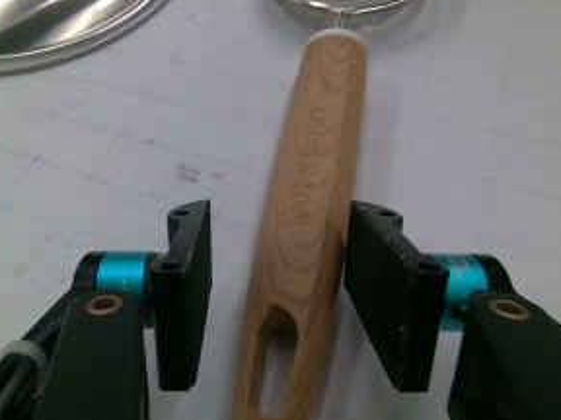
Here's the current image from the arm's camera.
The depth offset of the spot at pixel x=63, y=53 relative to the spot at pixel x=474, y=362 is 102 mm.
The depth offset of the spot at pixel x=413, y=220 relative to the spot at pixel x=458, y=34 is -43 mm.
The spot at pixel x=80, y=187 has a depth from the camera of 136 mm.
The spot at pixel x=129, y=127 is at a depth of 150 mm.
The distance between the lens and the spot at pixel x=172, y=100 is 156 mm.
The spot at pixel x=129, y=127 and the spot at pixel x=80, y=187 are 29 mm apart.
